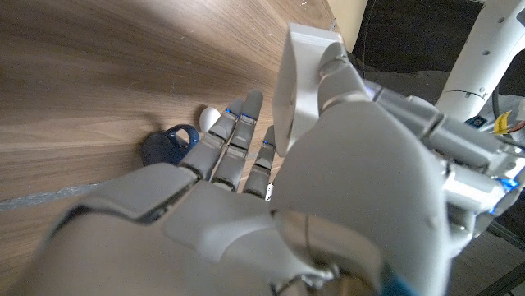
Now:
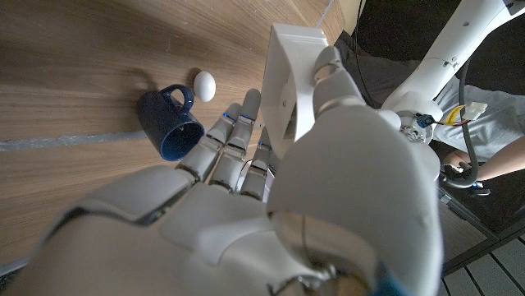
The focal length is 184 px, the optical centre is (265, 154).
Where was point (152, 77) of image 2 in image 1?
[156, 119]
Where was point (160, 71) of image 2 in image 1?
[164, 112]
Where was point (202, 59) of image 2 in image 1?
[207, 95]
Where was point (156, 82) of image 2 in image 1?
[161, 123]
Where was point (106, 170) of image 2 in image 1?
hidden
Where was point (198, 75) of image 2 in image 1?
[204, 111]
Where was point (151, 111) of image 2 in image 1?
[155, 154]
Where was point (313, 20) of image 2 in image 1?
hidden
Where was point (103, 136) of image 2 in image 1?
[106, 182]
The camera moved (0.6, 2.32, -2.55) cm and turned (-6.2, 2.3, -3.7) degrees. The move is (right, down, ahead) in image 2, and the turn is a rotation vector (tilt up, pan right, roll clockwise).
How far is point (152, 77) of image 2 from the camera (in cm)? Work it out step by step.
Match in image 1: (156, 119)
Lens distortion: small, but non-square pixels can throw off triangulation
Depth ~ 32.1 cm
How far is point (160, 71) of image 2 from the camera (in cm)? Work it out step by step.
Match in image 1: (164, 112)
Lens distortion: small, but non-square pixels can throw off triangulation
Depth ~ 32.5 cm
